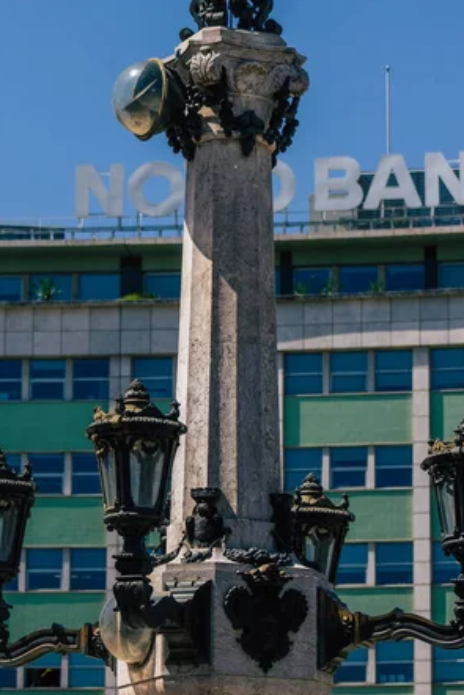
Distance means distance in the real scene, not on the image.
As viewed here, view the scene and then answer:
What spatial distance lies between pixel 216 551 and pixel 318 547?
2.66 metres

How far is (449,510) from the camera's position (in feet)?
72.9

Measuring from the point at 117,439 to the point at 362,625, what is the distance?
3.12m

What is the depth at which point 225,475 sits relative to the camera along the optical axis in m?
22.2

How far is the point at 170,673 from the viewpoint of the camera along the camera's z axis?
21.5 metres

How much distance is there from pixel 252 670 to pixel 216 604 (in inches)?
24.1

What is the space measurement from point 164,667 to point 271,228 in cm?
410

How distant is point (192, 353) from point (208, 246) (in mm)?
970

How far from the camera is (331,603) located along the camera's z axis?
871 inches

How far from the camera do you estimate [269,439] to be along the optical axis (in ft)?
74.1

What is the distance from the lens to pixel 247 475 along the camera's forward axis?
22254mm

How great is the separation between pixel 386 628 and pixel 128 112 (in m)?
4.97

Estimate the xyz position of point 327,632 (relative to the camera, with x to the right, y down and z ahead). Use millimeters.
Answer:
(797, 2372, 22089)

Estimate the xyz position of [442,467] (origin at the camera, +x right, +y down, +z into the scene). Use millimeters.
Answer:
(1760, 1005, 22200)

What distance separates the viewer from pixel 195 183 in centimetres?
2320

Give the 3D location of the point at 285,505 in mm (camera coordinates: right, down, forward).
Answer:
(450, 1330, 22365)

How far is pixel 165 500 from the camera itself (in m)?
21.1

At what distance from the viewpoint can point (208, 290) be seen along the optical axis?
2284 cm
